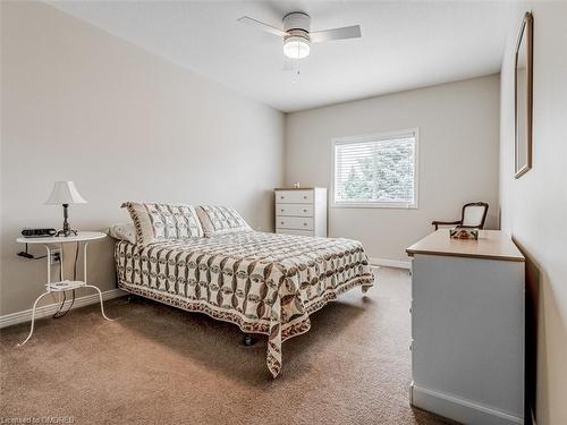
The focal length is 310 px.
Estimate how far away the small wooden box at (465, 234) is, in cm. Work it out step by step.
Opposite edges: (449, 233), (478, 234)
True span ≈ 18.8 cm
Span in the image = √((478 - 449)² + (234 - 233)²) = 29 px
Distance = focal length × true span / span in the image = 310 × 18.8 / 29 = 201.0 cm
